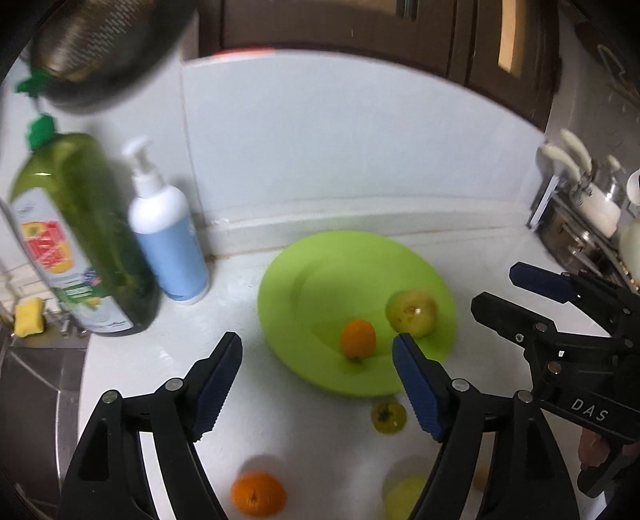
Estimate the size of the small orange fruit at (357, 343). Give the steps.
Real span ≈ 3.8 cm
Edges: (357, 319), (357, 361)
Apparent span = 361 - 319 = 42 px
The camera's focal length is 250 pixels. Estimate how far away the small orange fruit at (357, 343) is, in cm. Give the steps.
Depth = focal length × real span / apparent span = 250 × 3.8 / 42 = 22.6 cm
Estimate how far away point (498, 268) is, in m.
0.339
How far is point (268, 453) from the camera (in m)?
0.159
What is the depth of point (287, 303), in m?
0.253
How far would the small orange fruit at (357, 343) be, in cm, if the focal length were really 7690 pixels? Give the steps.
Depth = focal length × real span / apparent span = 7690 × 3.8 / 42 = 695.8 cm
